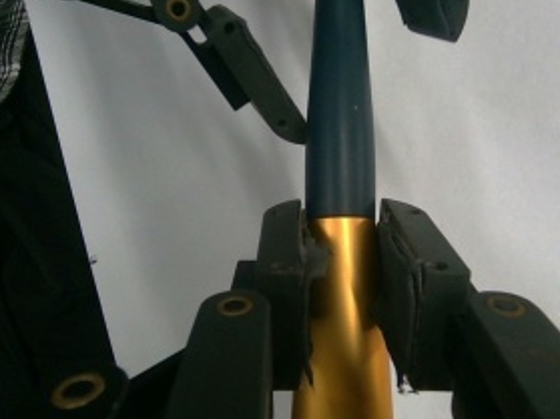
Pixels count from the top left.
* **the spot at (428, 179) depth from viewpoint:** 17 cm.
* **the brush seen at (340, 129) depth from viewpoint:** 9 cm.
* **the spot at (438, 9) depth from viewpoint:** 12 cm.
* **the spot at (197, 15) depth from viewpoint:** 10 cm.
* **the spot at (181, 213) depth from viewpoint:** 18 cm.
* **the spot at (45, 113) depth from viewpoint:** 25 cm.
